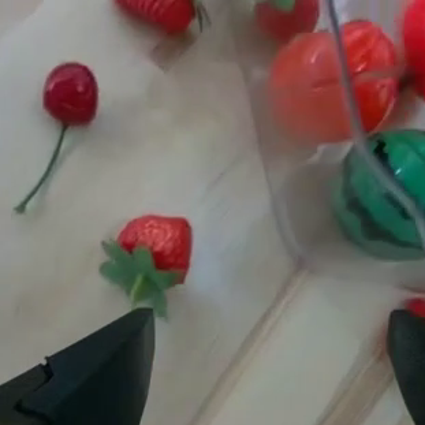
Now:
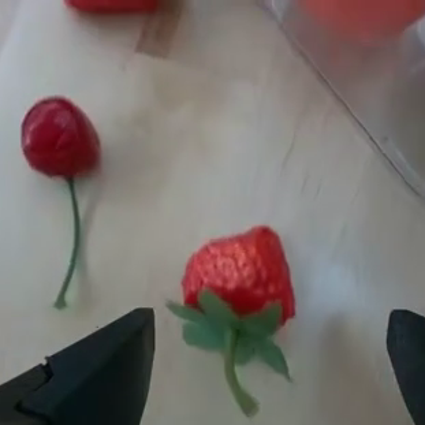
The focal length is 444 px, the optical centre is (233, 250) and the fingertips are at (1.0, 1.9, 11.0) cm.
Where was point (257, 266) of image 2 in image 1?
[176, 243]
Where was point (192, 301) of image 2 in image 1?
[128, 246]
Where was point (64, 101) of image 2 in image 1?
[89, 72]
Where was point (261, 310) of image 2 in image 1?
[168, 271]
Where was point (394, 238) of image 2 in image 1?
[257, 262]
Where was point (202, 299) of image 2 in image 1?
[136, 249]
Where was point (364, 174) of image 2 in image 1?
[257, 215]
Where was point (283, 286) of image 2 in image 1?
[185, 262]
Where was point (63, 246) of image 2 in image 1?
[37, 167]
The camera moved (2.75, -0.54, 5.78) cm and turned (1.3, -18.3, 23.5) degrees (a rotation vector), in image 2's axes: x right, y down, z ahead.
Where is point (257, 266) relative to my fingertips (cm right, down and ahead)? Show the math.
In image 1: (176, 243)
Lens distortion: small
Without the rotation = (176, 243) rotated by (-1.3, 18.3, -23.5) degrees = (319, 247)
Parallax in x = 319 - 257 = 62 px
Pixels from centre = 319 - 233 = 86 px
Depth = (focal length * move right - pixels from centre * move ahead) / parallax = (444 * 2.75 - 86 * 5.78) / 62 = (1221 - 497.08) / 62 = 723.92 / 62 = 11.7 cm
Right of the camera = (x - centre x) * depth / focal length = (257 - 233) * 11.7 / 444 = 0.6 cm
Down from the camera = (y - centre y) * depth / focal length = (266 - 250) * 11.7 / 444 = 0.4 cm
From the fingertips = (right, down, depth) - fingertips = (0.6, 0.4, 11.7) - (1.0, 1.9, 11.0) = (-0.4, -1.5, 0.7) cm
If I closed now, would that point be between the fingertips? maybe
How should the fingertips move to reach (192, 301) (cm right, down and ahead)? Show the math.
In image 1: (128, 246)
Lens distortion: small
Without the rotation = (128, 246) rotated by (-1.3, 18.3, -23.5) degrees = (277, 269)
Parallax in x = 277 - 192 = 85 px
Pixels from centre = 277 - 233 = 44 px
Depth = (focal length * move right - pixels from centre * move ahead) / parallax = (444 * 2.75 - 44 * 5.78) / 85 = (1221 - 254.32) / 85 = 966.68 / 85 = 11.4 cm
Right of the camera = (x - centre x) * depth / focal length = (192 - 233) * 11.4 / 444 = -1.1 cm
Down from the camera = (y - centre y) * depth / focal length = (301 - 250) * 11.4 / 444 = 1.3 cm
From the fingertips = (right, down, depth) - fingertips = (-1.1, 1.3, 11.4) - (1.0, 1.9, 11.0) = (-2.1, -0.6, 0.4) cm
If I closed now, would that point be between the fingertips? maybe
